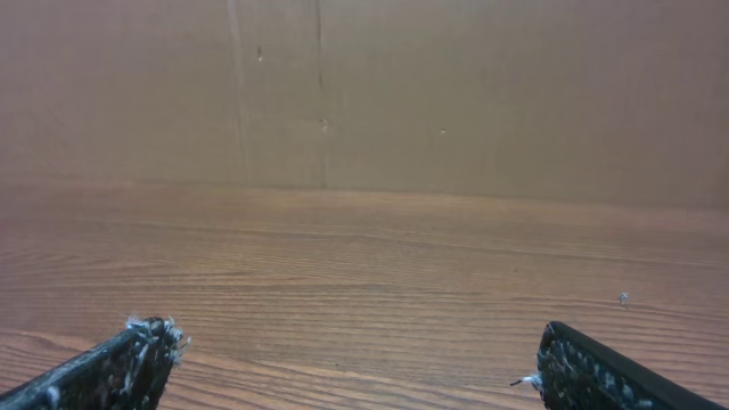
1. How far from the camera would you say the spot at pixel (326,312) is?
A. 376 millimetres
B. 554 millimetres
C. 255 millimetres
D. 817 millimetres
A
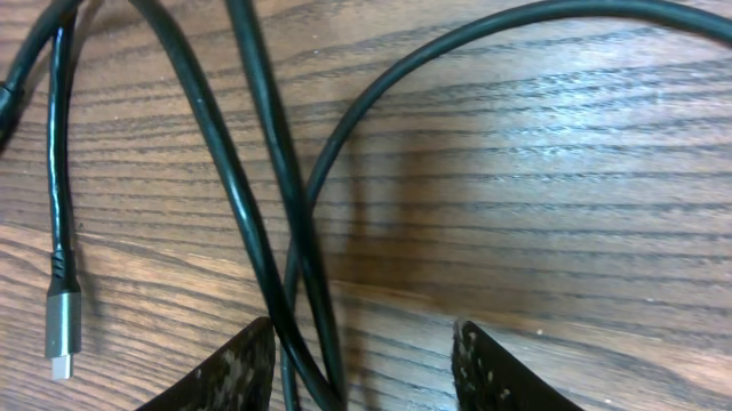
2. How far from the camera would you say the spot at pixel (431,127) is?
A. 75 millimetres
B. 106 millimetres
B
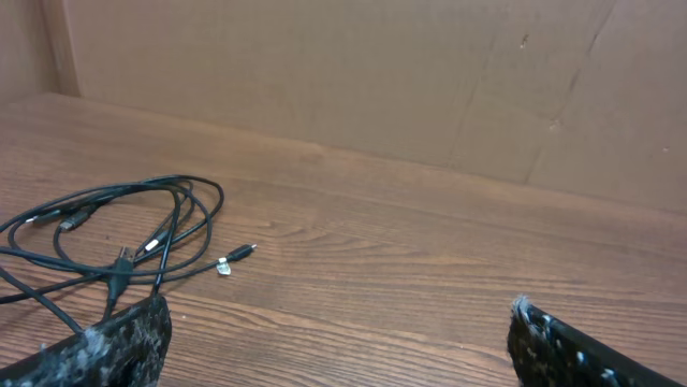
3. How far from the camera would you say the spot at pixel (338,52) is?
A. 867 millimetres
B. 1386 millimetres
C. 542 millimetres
C
